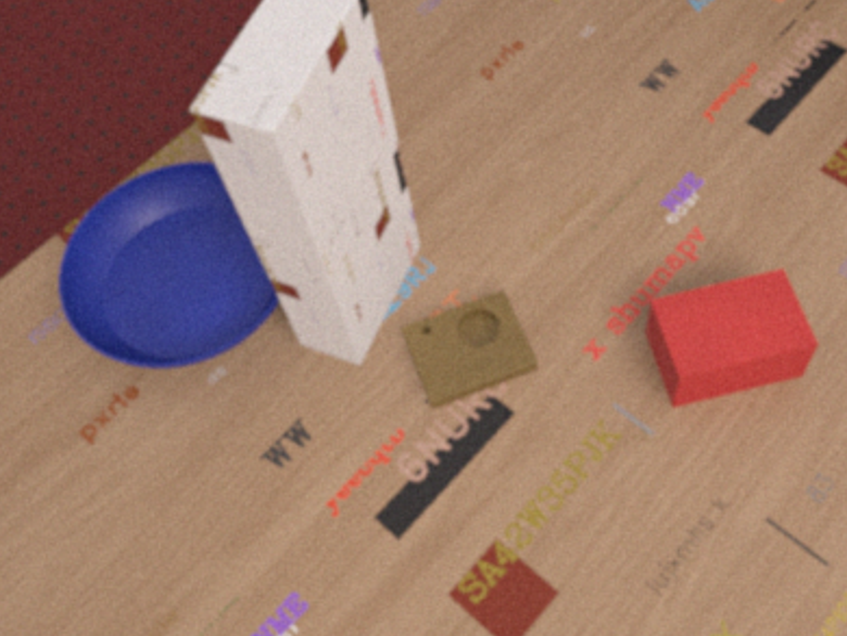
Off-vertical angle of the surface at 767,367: 1°
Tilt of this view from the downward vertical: 29°
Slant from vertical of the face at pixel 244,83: 90°
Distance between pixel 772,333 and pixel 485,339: 16 centimetres
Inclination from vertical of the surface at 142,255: 90°
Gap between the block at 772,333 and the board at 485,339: 7 centimetres
